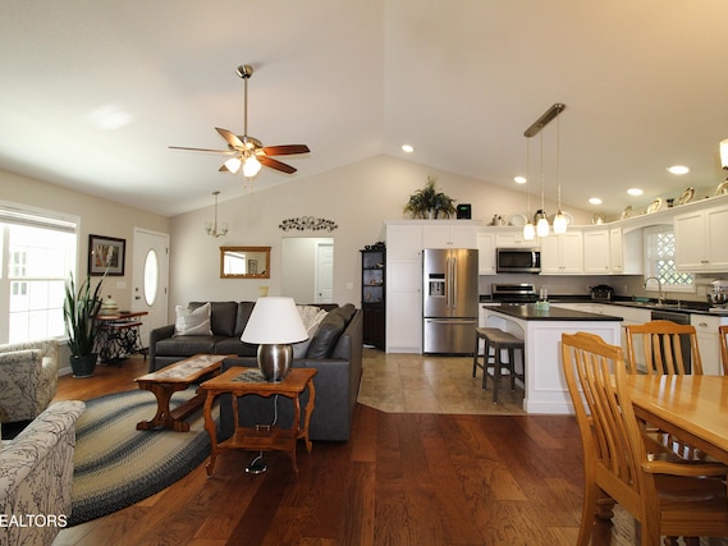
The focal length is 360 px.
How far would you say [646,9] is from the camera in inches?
91.7

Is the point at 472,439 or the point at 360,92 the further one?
the point at 360,92

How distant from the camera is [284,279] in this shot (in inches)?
284

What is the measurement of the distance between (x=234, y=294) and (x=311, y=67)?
180 inches

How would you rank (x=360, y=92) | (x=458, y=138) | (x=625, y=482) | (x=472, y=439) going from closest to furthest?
(x=625, y=482) → (x=472, y=439) → (x=360, y=92) → (x=458, y=138)

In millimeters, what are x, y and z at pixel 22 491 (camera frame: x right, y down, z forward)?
(-1297, 831, 1339)

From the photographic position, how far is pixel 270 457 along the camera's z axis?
242cm

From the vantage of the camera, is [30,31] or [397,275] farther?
[397,275]

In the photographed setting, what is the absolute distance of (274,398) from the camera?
2535 mm

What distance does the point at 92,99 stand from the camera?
9.69 ft

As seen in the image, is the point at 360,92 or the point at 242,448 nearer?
the point at 242,448

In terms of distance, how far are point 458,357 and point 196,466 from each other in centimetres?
412

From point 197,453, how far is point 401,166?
5638 millimetres

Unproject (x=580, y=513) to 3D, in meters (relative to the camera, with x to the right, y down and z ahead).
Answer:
(1.11, 1.24, 1.84)

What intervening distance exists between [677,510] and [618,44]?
9.73 ft

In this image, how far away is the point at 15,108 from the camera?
2842 mm

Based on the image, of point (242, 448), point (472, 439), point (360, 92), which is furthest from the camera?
point (360, 92)

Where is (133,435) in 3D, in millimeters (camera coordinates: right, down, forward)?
(-1731, 1221, 2658)

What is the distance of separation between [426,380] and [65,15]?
14.4 ft

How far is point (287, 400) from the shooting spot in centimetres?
257

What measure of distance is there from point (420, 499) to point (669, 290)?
5.13 metres

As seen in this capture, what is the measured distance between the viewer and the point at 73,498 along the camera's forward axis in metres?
1.91

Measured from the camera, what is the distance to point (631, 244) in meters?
5.55
